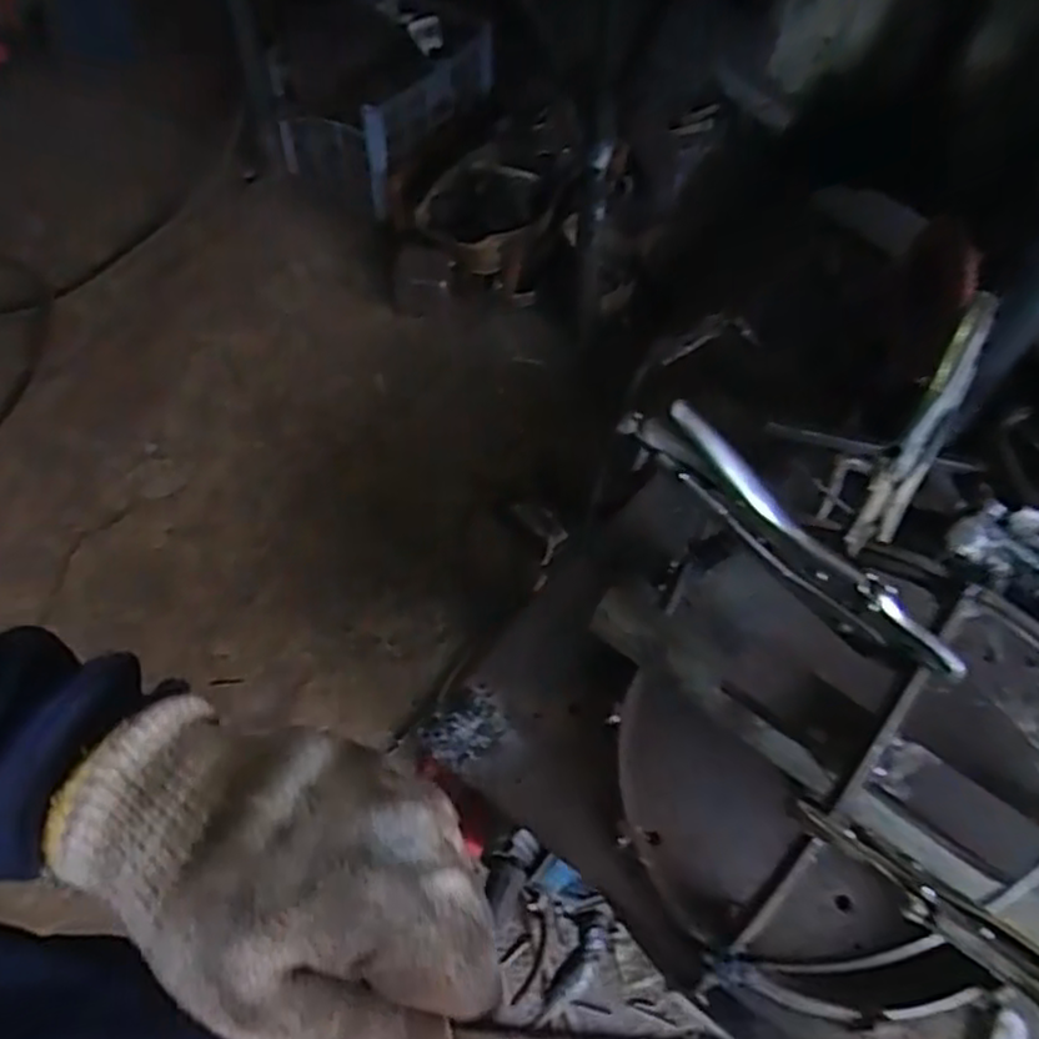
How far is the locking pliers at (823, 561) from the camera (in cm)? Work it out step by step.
Opposite edges: (670, 415), (957, 679)
Real span parallel to the image plane ~ 17.2 cm
Apparent span = sqrt((957 - 670)**2 + (679 - 415)**2) = 390 px
Focal length ~ 840 px
Distance from the camera = focal length * real span / apparent span = 840 * 17.2 / 390 = 37.0 cm
